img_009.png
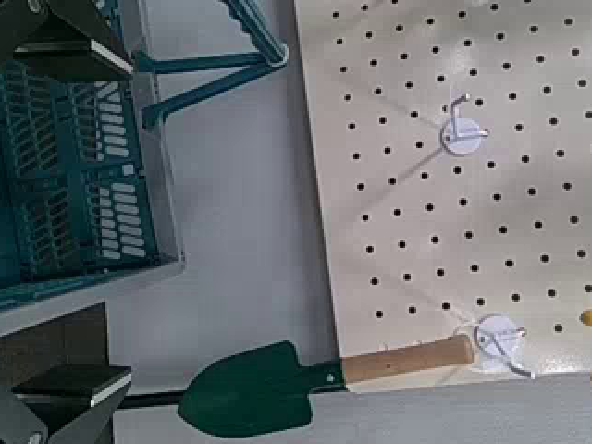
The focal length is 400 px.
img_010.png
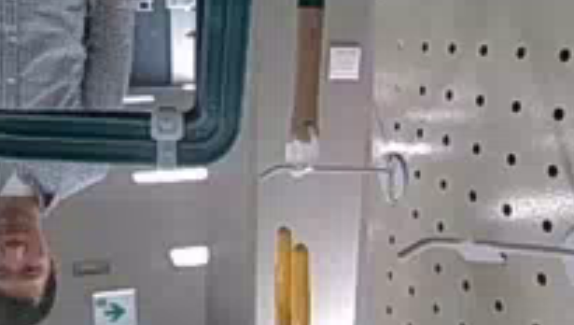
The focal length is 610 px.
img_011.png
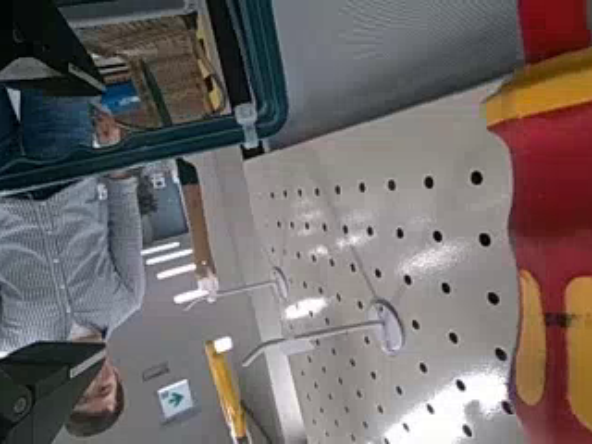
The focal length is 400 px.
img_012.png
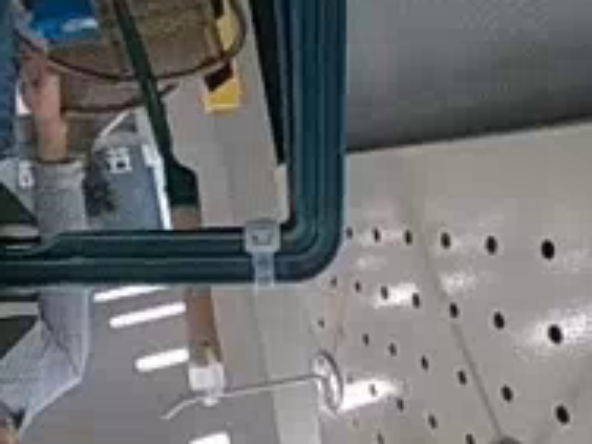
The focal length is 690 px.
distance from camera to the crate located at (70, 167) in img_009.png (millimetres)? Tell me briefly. Approximately 340 millimeters.
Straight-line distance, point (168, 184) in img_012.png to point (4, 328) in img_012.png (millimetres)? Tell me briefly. Roughly 249 millimeters in a straight line.
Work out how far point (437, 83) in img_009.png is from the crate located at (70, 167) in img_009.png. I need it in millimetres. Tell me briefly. Somewhere around 323 millimeters.
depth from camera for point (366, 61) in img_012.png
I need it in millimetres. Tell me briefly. Its depth is about 370 millimeters.
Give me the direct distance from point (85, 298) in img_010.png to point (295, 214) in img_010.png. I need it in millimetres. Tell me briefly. Best guess: 1608 millimeters.
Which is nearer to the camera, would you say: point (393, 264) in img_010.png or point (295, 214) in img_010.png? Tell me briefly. That would be point (393, 264) in img_010.png.
